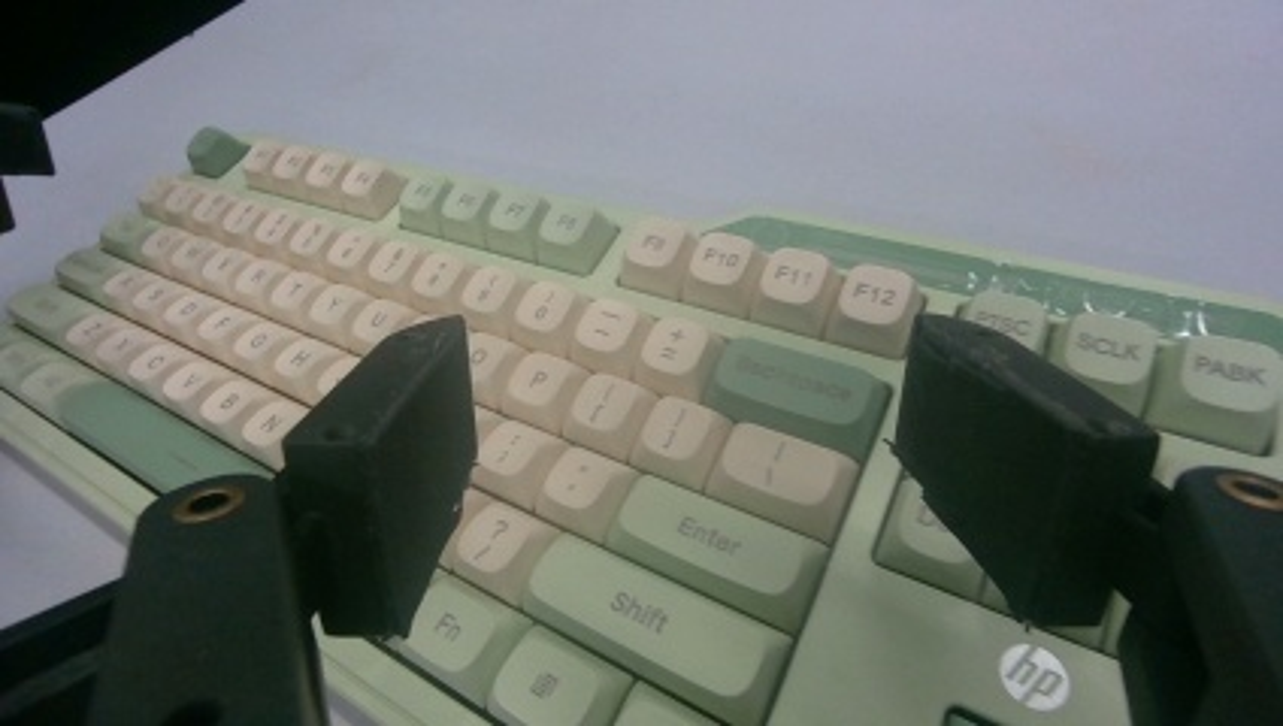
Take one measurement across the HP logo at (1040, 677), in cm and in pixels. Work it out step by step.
Physical span ≈ 1.0 cm
Endpoints: (1003, 677), (1069, 677)
Apparent span = 1069 − 1003 = 66 px
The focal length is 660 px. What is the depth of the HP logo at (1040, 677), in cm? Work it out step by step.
Depth = focal length × physical span ÷ apparent span = 660 × 1.0 ÷ 66 = 10.0 cm
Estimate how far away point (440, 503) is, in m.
0.081
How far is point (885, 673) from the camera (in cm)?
11.2
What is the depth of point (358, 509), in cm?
6.6
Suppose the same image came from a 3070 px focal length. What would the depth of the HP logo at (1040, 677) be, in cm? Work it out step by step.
Depth = focal length × physical span ÷ apparent span = 3070 × 1.0 ÷ 66 = 46.5 cm
